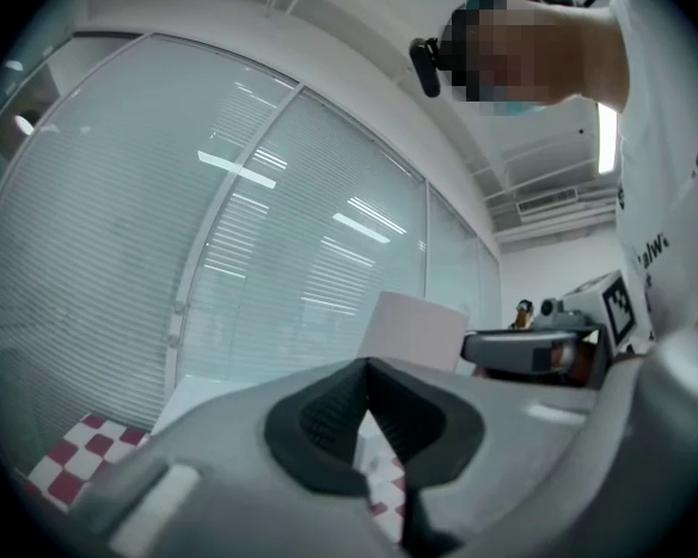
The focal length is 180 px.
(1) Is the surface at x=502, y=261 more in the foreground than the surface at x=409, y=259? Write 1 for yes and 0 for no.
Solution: 0
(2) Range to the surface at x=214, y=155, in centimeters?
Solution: 52.1
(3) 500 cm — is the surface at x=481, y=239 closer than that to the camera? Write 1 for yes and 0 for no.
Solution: 1
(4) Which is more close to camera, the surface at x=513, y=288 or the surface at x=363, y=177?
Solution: surface at x=363, y=177
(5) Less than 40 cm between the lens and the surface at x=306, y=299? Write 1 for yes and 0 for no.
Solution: 0
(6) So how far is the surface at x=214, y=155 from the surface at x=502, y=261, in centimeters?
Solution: 392.7
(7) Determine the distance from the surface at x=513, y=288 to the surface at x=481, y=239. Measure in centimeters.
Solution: 127.5
